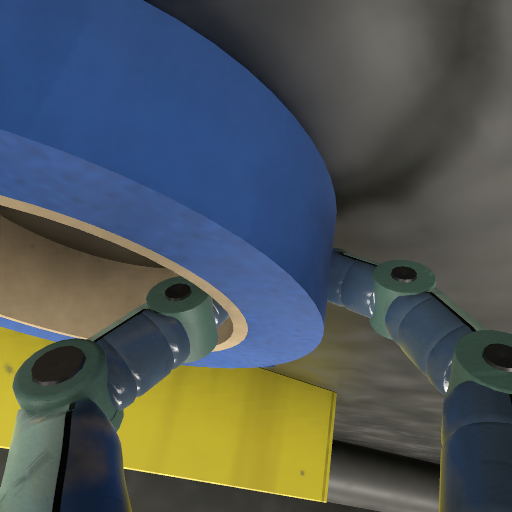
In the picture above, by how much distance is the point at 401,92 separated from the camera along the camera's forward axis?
0.062 metres

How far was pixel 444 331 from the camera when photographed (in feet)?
0.212

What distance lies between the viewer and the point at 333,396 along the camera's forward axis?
0.266 metres

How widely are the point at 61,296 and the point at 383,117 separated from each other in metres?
0.104

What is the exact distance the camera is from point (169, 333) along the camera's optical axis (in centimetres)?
7.1

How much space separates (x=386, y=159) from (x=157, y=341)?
48 millimetres

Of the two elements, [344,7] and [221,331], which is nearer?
[344,7]

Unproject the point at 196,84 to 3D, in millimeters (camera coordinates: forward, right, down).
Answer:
(56, -8, -22)

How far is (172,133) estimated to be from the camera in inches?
2.03

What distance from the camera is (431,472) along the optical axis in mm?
560

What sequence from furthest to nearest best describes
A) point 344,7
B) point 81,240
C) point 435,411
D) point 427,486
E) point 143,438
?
point 427,486 → point 435,411 → point 143,438 → point 81,240 → point 344,7

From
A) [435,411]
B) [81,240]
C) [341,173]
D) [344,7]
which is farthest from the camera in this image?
[435,411]

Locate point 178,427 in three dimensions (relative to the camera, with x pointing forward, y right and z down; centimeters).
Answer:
(20.7, -3.7, 8.1)

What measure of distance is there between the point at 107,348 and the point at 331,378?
18.9 cm

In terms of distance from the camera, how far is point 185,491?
1.660ft

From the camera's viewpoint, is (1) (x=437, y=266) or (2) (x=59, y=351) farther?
(1) (x=437, y=266)

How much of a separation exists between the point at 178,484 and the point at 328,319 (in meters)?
0.443

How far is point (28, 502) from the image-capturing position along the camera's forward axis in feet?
0.145

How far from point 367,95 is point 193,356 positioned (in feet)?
0.168

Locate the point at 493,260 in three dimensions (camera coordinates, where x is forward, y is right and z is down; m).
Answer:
(0.098, 0.053, 0.001)

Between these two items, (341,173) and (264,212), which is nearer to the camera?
(264,212)

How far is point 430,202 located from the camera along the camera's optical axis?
0.272 ft

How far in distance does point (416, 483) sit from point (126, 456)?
472 millimetres
